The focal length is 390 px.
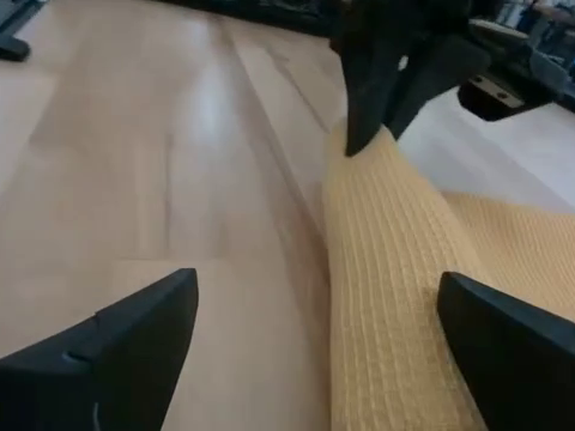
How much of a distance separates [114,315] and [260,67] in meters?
0.339

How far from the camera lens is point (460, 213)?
237 millimetres

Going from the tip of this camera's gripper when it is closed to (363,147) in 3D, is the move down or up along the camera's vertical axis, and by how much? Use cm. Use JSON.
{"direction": "up", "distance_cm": 5.1}

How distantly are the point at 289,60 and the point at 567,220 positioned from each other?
29.7 centimetres

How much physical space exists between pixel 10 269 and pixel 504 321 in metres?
0.150

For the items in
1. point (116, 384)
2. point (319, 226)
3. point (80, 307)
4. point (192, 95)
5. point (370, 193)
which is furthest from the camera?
point (192, 95)

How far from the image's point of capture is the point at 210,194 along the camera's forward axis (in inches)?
7.71

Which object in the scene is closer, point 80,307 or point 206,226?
point 80,307

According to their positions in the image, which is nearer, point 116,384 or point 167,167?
point 116,384

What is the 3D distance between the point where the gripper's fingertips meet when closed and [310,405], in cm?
4.3

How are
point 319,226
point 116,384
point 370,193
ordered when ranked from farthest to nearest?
point 319,226
point 370,193
point 116,384

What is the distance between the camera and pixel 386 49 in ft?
0.615

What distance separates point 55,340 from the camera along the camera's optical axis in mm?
64

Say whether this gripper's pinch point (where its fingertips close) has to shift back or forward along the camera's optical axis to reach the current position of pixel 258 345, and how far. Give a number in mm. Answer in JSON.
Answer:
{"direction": "forward", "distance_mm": 26}

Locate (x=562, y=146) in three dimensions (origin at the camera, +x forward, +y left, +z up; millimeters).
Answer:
(428, -303, 76)

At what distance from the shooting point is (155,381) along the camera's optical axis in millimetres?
78

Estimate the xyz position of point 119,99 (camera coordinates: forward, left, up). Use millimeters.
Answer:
(250, 108, 74)

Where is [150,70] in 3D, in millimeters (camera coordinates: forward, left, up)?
(302, 107, 113)

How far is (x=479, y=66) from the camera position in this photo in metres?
0.203

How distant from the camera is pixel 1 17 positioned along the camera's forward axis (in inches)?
12.28

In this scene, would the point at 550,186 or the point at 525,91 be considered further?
the point at 550,186

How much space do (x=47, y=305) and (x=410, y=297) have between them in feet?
0.380

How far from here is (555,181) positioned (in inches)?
13.24

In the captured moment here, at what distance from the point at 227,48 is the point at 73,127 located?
0.735 ft

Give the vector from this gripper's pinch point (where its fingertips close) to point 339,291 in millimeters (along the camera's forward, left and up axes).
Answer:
(24, -8, -7)

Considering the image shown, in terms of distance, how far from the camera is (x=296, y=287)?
0.161 meters

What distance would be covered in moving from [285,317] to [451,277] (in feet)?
0.220
